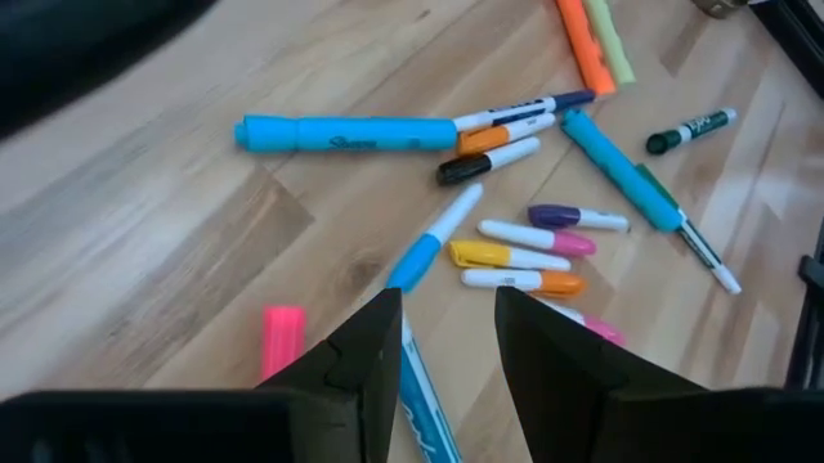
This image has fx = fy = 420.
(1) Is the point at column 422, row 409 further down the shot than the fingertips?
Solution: yes
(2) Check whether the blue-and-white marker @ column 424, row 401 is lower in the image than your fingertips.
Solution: yes
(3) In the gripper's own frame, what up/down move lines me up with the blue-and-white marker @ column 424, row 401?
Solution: down 3.5 in
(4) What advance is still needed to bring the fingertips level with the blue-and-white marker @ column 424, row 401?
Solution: roughly 2.6 in
